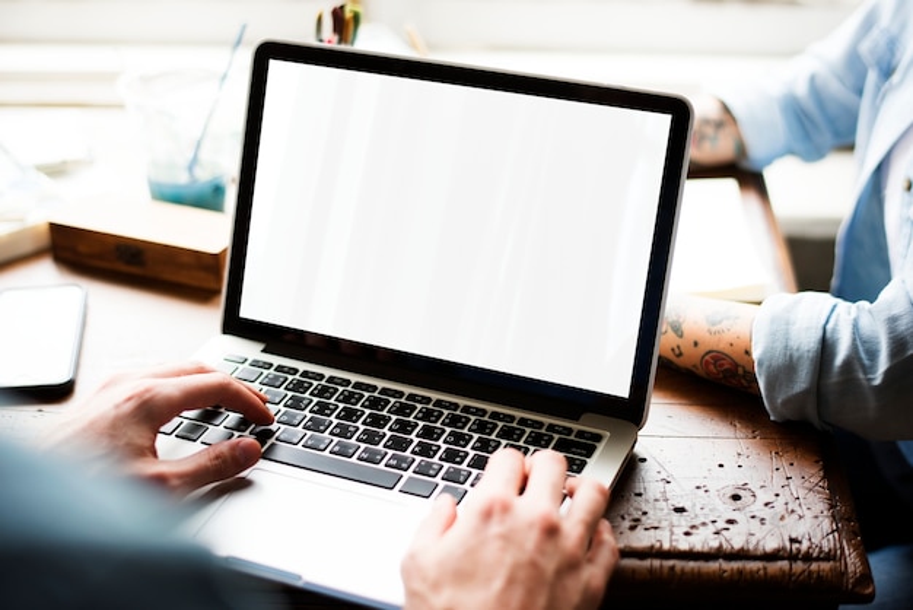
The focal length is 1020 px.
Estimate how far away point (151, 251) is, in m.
0.961
